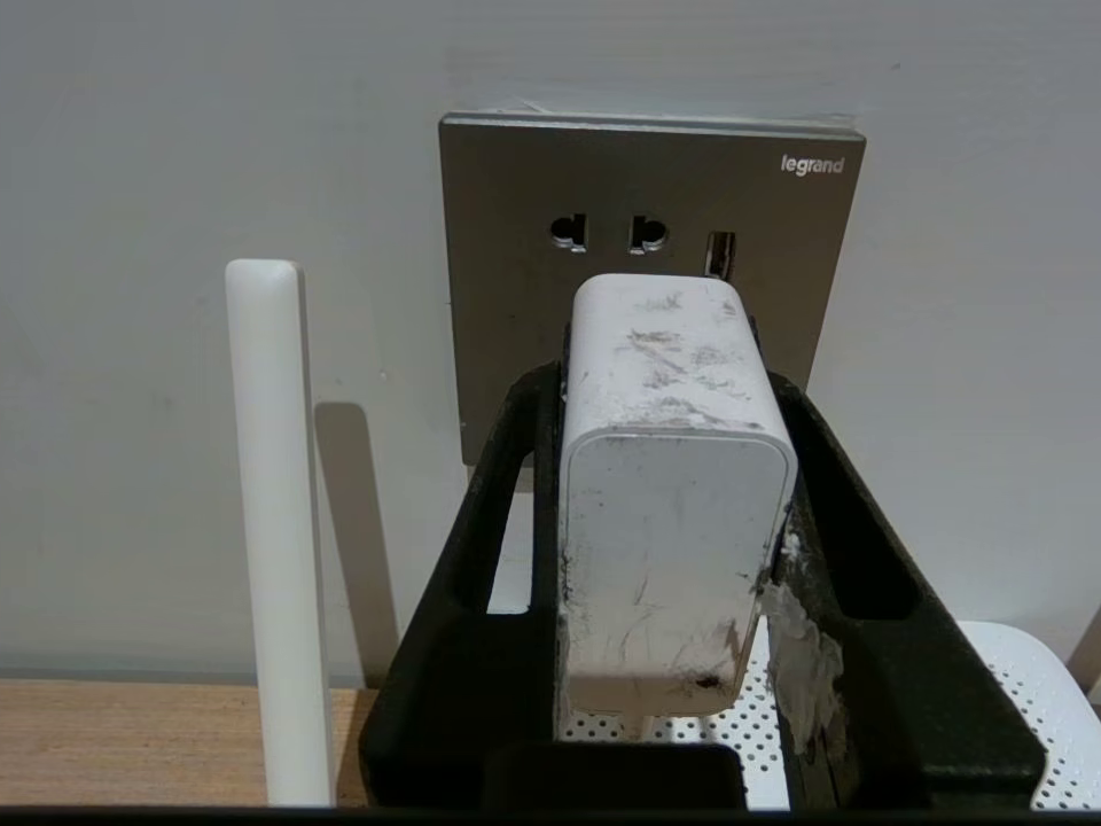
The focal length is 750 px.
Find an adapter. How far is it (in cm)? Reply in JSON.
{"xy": [669, 483], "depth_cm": 9.5}
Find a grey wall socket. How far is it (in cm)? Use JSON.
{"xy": [520, 288], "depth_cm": 16.4}
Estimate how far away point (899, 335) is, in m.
0.18
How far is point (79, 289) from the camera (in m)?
0.17
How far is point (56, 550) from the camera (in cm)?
22.1
